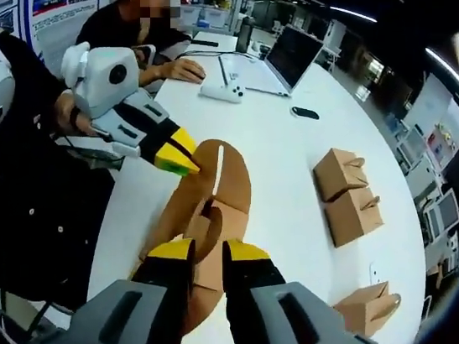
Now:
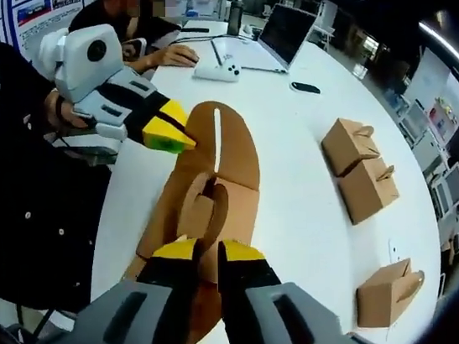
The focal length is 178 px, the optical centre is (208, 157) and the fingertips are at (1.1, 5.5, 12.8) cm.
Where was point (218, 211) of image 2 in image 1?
[213, 229]
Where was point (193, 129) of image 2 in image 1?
[198, 158]
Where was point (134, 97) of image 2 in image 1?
[148, 121]
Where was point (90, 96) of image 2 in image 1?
[107, 114]
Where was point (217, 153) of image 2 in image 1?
[217, 180]
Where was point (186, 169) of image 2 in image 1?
[188, 190]
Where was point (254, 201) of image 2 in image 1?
[244, 223]
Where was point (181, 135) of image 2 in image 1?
[188, 161]
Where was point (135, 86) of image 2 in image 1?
[149, 109]
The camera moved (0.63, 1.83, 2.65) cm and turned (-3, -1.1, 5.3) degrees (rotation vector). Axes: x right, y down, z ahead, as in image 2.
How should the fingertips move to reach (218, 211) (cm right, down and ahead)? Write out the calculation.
Match in image 1: (213, 229)
Lens distortion: small
Without the rotation = (213, 229) rotated by (3, 1.1, -5.3) degrees = (222, 218)
Shift in y = 218 - 211 = 7 px, too small to triangulate
Depth by eye: about 15.9 cm
Right of the camera: about 0.9 cm
Down from the camera: about 5.0 cm
From the fingertips = (right, down, depth) - fingertips = (0.9, 5.0, 15.9) - (1.1, 5.5, 12.8) = (-0.2, -0.5, 3.1) cm
Would closing now pinch that exact spot? no
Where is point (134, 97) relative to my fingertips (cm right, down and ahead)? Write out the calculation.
Match in image 1: (148, 121)
Lens distortion: too large to triangulate
Depth by eye: about 16.4 cm
Right of the camera: about -7.6 cm
Down from the camera: about -6.1 cm
From the fingertips = (right, down, depth) - fingertips = (-7.6, -6.1, 16.4) - (1.1, 5.5, 12.8) = (-8.7, -11.6, 3.6) cm
Would closing now pinch that exact spot? no
